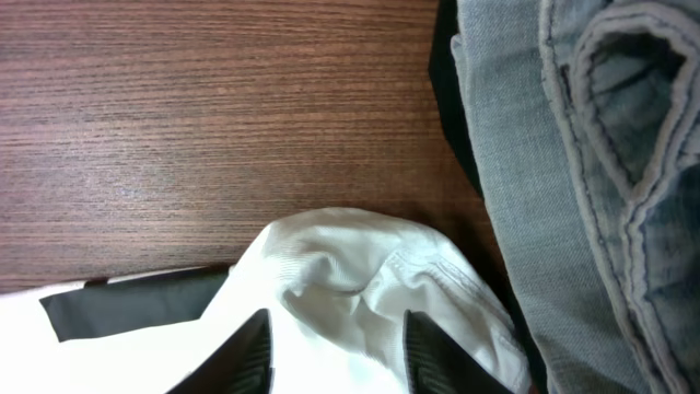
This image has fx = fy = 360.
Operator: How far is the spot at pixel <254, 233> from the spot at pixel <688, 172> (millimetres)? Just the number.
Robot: 136
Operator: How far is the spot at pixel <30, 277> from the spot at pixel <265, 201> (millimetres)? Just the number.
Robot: 112
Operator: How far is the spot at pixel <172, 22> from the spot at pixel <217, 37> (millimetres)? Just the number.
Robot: 20
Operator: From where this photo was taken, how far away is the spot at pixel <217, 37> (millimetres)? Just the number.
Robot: 145
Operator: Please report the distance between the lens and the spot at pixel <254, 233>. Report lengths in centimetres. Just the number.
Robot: 15.0
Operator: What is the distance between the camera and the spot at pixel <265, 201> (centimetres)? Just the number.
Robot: 14.9
